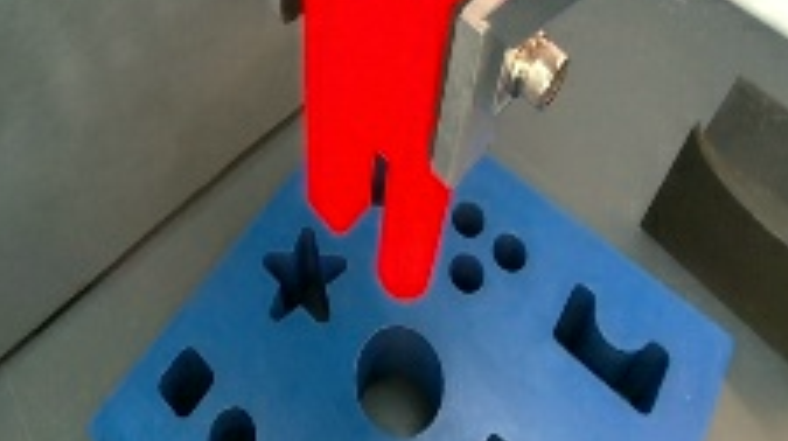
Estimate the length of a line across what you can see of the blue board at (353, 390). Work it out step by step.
Physical size ≈ 29.2 cm
Edges: (117, 390), (716, 390)
Size in pixels = 716 − 117 = 599 px
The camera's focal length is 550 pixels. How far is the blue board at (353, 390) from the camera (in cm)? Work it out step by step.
Depth = focal length × physical size ÷ size in pixels = 550 × 29.2 ÷ 599 = 26.8 cm
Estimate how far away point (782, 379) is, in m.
0.313
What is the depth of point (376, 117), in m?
0.150
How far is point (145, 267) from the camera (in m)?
0.360
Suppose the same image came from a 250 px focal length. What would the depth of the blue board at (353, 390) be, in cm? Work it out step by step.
Depth = focal length × physical size ÷ size in pixels = 250 × 29.2 ÷ 599 = 12.2 cm
